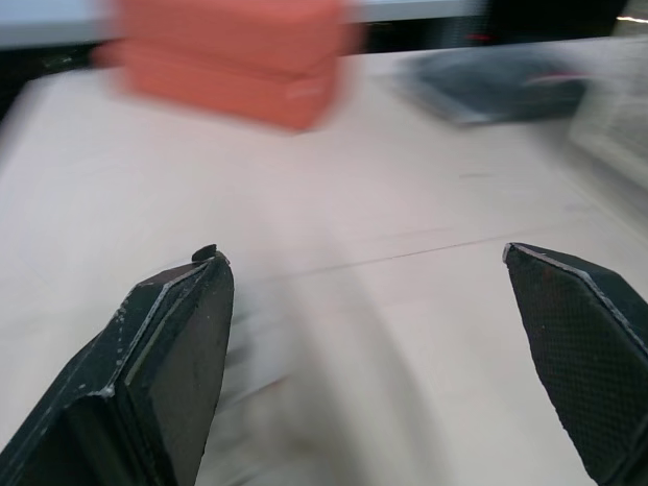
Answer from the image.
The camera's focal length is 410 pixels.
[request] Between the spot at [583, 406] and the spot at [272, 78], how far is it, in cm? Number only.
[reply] 34.1
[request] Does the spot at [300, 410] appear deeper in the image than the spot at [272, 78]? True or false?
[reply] false
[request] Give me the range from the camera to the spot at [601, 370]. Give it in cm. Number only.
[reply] 6.5
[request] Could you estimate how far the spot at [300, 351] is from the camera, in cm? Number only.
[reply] 20.3
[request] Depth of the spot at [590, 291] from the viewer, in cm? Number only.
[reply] 6.9
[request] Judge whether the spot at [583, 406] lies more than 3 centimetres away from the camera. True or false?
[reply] true
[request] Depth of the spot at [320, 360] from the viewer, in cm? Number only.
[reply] 20.1
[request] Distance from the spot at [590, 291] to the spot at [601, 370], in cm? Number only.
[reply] 1.3
